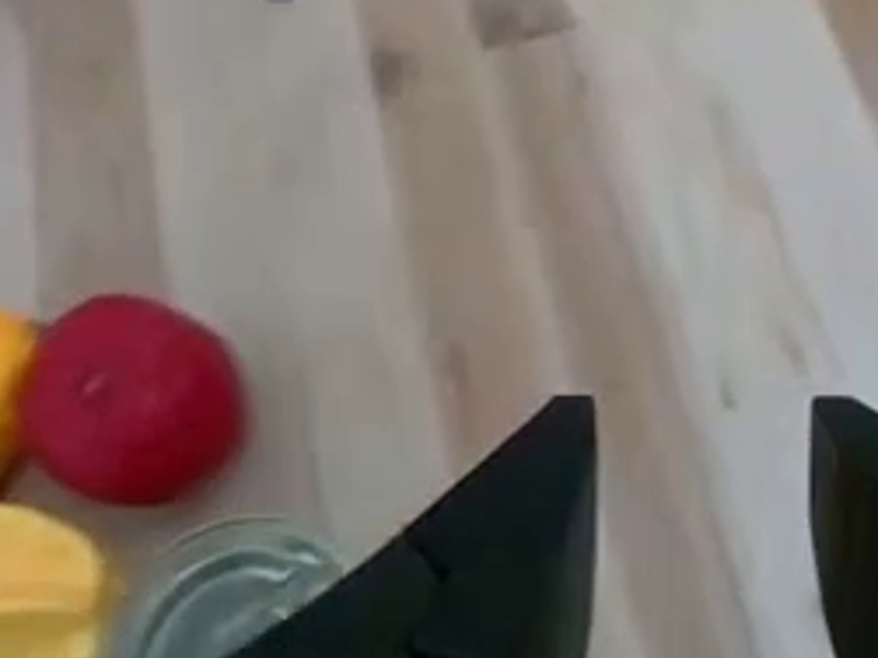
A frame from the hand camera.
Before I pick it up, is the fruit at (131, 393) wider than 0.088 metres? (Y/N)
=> N
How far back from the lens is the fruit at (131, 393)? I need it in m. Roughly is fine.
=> around 0.34 metres
